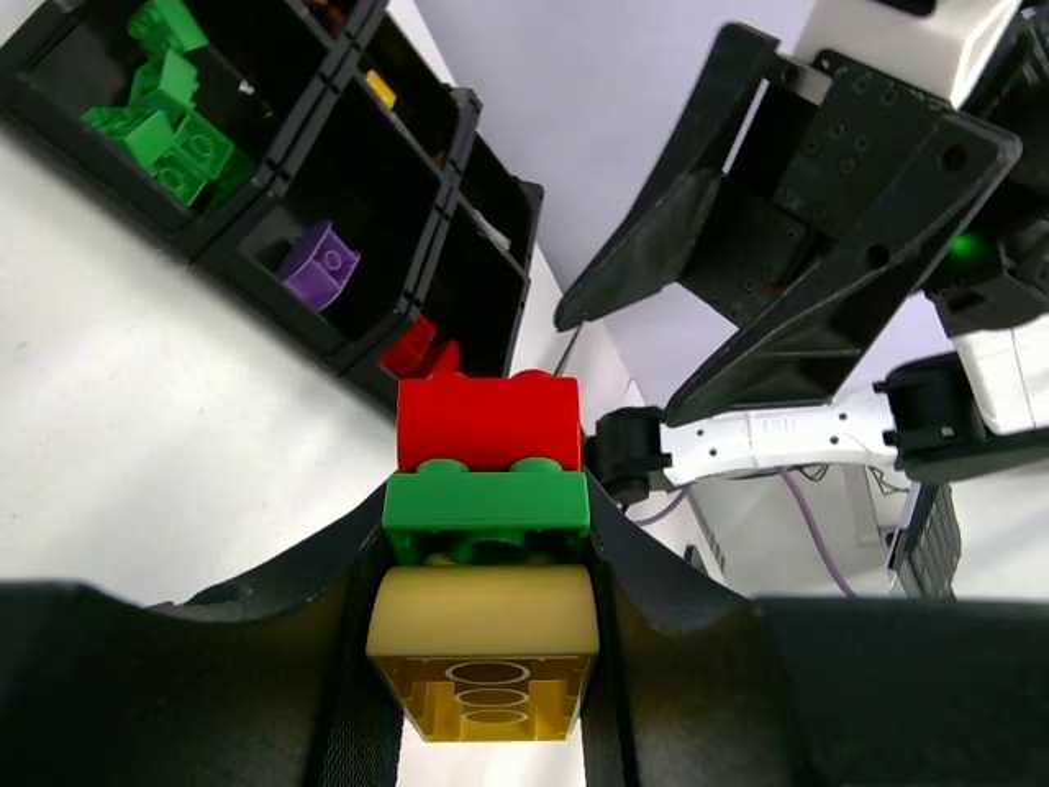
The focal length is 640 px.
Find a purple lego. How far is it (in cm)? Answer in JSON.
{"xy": [318, 266], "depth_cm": 43.1}
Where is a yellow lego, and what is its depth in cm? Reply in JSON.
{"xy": [482, 651], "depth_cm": 8.2}
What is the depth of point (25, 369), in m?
0.315
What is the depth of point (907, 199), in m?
0.187
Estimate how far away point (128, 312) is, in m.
0.364
